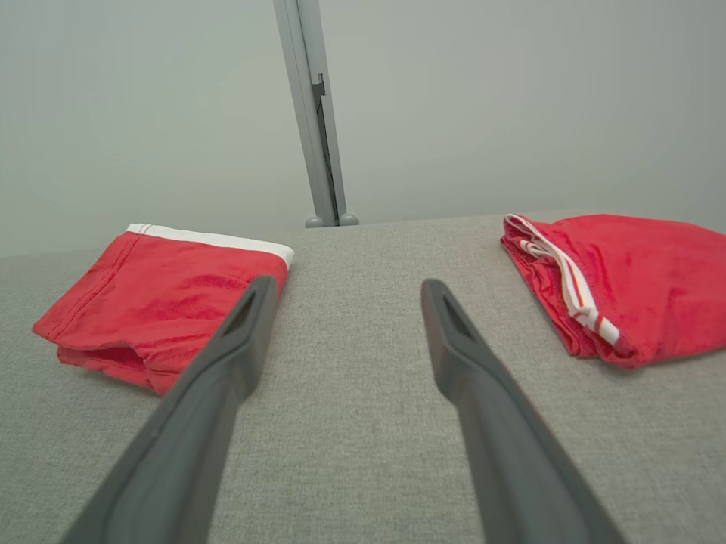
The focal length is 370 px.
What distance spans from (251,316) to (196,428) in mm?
30

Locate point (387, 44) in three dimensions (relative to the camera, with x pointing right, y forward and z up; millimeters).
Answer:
(38, 577, 357)

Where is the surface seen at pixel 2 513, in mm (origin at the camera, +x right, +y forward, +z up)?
(-203, 194, -137)

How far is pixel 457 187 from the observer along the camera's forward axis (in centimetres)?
70.0

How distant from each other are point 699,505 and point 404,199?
2.002ft

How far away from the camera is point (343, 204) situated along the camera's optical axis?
0.741 m

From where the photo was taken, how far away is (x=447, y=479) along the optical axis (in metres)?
0.192

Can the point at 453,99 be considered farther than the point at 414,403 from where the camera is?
Yes

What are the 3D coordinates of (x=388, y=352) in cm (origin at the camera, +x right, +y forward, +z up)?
(1.7, 26.2, -5.6)

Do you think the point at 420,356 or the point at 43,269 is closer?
the point at 420,356

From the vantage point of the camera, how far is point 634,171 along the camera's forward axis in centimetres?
65.7

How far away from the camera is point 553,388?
228mm

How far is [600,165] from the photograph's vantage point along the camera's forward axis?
0.655 m

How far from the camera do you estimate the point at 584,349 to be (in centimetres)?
24.1

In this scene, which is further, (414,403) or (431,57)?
(431,57)

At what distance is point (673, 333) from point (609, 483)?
109 mm

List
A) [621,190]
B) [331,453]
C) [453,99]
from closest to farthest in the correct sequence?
[331,453], [453,99], [621,190]

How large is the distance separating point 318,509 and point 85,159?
2.723ft

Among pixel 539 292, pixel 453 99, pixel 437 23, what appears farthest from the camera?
pixel 453 99

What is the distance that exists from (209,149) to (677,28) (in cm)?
78.1

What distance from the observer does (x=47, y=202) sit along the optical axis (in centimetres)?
78.0

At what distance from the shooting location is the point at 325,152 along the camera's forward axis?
69.5cm

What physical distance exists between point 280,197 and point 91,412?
548 millimetres
